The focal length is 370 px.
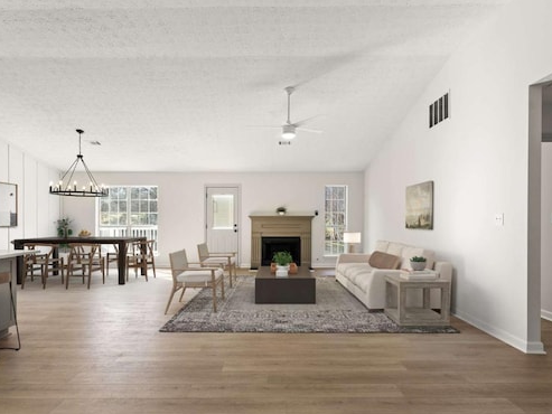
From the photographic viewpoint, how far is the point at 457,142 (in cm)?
482

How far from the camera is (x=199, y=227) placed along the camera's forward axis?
31.2ft

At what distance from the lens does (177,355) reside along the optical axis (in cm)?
318

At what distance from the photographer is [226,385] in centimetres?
261

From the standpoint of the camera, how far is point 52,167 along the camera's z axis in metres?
9.18

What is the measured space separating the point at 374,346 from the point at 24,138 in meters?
7.63

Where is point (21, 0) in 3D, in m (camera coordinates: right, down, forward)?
(-2.54, -2.06, 3.68)

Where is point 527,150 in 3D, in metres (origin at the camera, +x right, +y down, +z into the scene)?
(2.31, -0.52, 3.51)

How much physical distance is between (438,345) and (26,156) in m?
8.91

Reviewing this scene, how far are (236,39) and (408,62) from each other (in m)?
2.37

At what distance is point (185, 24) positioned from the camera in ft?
13.8

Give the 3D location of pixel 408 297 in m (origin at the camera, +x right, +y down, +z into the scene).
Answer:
(1.69, 1.16, 4.78)

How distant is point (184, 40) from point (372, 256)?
459 centimetres

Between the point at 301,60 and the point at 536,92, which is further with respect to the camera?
the point at 301,60

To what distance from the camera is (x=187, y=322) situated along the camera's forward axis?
416 centimetres

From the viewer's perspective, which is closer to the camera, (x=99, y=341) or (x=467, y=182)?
(x=99, y=341)

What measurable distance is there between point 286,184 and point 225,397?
743cm

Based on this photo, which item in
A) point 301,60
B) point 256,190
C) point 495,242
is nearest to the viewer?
point 495,242

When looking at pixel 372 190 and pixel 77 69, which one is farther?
pixel 372 190

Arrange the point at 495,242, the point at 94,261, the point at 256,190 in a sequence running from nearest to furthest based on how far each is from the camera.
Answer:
the point at 495,242
the point at 94,261
the point at 256,190

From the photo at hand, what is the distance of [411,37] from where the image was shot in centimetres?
459

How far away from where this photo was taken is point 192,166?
9.03 m

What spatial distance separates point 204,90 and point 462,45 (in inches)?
141
